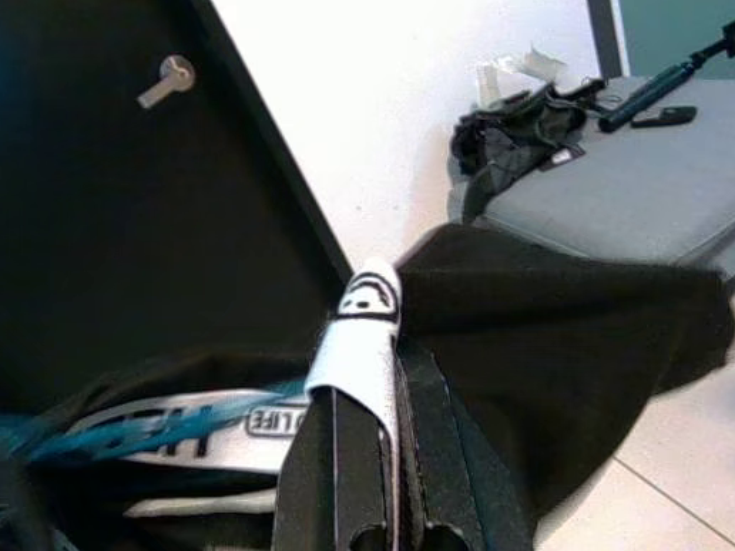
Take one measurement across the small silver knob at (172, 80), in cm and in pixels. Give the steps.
Real span ≈ 9.6 cm
Endpoints: (157, 103), (187, 60)
Span in pixels = sqrt((187 - 157)^2 + (103 - 60)^2) = 52 px
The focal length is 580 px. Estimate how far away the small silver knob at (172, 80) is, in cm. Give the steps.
Distance = focal length * real span / span in pixels = 580 * 9.6 / 52 = 107.1 cm
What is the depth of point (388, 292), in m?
0.11
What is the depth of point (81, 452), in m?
0.14
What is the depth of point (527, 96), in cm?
115.3
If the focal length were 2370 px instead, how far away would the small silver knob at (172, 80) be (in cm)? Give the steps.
Distance = focal length * real span / span in pixels = 2370 * 9.6 / 52 = 437.5 cm
